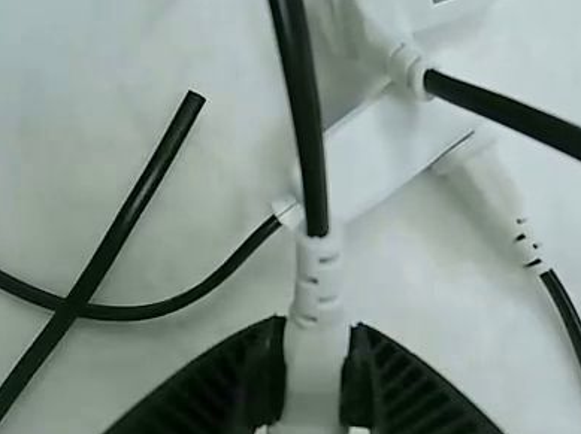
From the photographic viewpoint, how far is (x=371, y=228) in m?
0.178

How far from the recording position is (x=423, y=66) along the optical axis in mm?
145

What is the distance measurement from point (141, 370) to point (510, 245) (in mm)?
103

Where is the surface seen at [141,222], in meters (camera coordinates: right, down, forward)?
(-0.041, 0.002, 0.192)

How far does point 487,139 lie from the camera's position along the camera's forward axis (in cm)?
16.9

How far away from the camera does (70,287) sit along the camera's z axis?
19.2 centimetres

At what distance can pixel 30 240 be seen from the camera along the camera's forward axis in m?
0.198

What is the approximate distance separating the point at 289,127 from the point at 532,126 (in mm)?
87

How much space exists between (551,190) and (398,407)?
8.9 cm

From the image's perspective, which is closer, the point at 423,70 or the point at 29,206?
the point at 423,70

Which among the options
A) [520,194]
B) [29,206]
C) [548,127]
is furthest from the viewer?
[29,206]

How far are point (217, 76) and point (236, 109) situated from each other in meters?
0.012

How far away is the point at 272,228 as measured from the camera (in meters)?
0.172

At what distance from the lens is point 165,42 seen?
0.203 metres

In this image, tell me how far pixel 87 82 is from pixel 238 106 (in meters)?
0.046

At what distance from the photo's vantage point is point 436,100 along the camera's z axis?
6.22 inches

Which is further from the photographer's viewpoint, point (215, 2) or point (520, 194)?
point (215, 2)

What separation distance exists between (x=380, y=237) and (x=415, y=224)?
1.0 centimetres

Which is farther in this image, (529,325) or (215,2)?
(215,2)

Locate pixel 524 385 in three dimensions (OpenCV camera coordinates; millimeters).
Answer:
(58, 42, 161)

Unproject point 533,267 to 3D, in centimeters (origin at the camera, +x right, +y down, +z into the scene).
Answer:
(6.2, 1.3, 16.7)

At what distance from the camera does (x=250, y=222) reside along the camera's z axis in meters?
0.185

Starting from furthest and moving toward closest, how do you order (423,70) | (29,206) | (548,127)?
(29,206)
(423,70)
(548,127)
